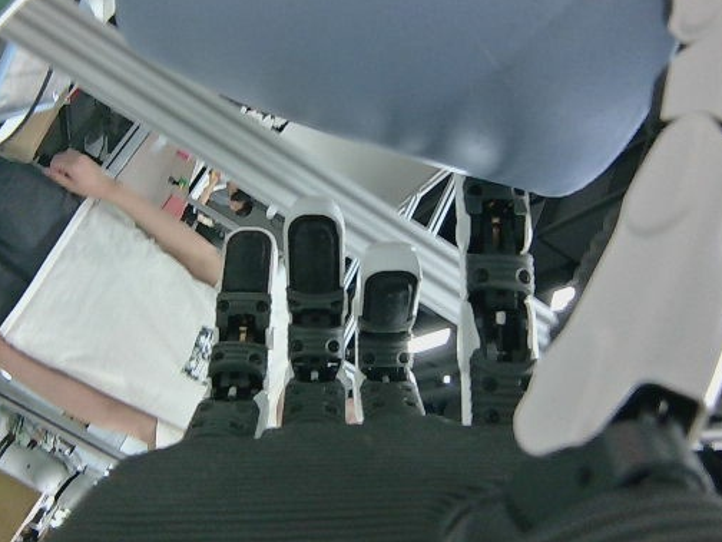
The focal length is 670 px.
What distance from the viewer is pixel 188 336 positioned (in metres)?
1.400

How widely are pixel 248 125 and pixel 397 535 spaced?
0.579 m

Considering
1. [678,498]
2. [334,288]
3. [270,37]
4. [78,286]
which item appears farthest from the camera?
[78,286]

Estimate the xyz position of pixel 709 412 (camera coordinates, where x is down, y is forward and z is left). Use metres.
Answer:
(0.017, 0.082, -0.042)

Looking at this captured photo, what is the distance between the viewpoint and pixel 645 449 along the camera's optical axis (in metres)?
0.078

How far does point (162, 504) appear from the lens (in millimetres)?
98

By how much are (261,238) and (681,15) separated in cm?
14.1

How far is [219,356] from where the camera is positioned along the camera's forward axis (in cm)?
19.4

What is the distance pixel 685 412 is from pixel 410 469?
4.0 centimetres

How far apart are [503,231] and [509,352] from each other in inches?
1.33

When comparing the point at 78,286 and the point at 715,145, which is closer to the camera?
the point at 715,145

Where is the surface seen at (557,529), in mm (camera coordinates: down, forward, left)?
(29, 77, -22)

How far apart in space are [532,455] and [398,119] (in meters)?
0.124

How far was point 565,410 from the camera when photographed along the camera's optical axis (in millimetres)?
88

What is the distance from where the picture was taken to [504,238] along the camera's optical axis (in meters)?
0.189

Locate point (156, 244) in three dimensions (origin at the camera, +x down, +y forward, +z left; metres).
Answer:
(-0.058, 1.445, 0.450)

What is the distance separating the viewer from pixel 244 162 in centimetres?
62.4

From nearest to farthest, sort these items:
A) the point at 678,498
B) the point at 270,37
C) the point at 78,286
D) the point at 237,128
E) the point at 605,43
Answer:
the point at 678,498 → the point at 605,43 → the point at 270,37 → the point at 237,128 → the point at 78,286

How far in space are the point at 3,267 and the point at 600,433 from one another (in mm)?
1424

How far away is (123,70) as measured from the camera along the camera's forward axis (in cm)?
64.6

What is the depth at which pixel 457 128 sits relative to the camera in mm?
178

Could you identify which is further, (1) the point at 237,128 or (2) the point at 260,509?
(1) the point at 237,128

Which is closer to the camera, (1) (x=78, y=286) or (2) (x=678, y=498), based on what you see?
(2) (x=678, y=498)
